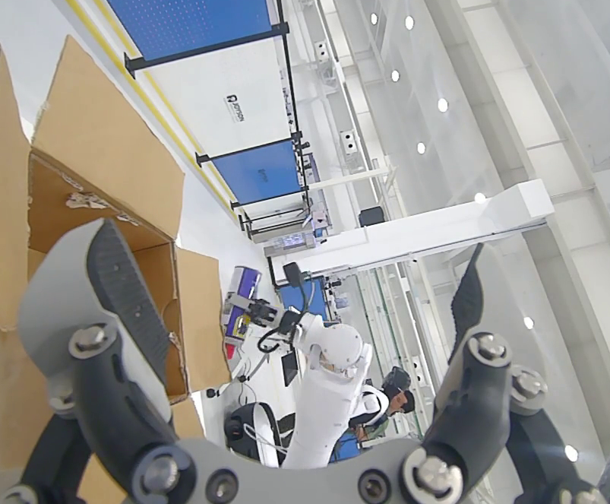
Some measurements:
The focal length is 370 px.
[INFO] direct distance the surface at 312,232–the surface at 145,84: 4.06 m
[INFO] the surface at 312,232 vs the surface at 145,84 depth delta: 3.75 m
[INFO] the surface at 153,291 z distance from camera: 0.55 m
